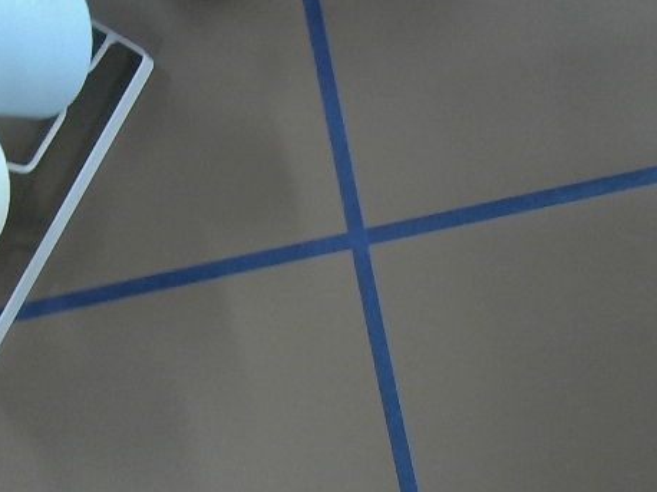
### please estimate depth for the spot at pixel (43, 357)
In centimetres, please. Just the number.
40.1

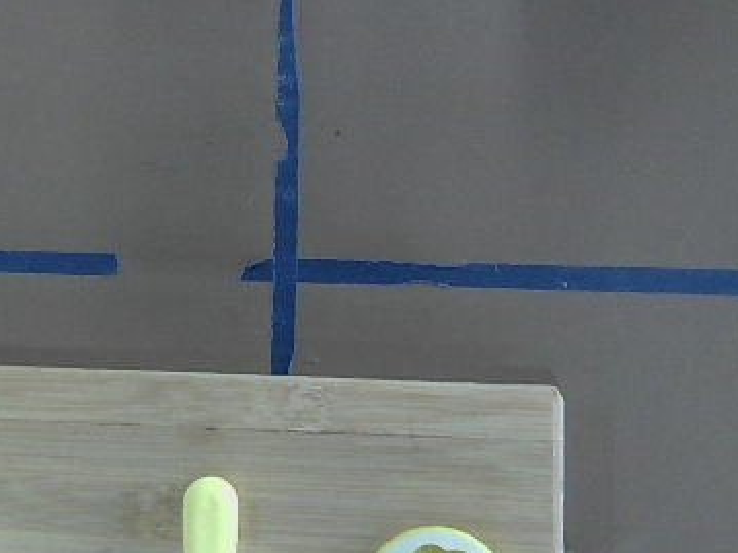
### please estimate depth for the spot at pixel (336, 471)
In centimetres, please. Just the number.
38.2

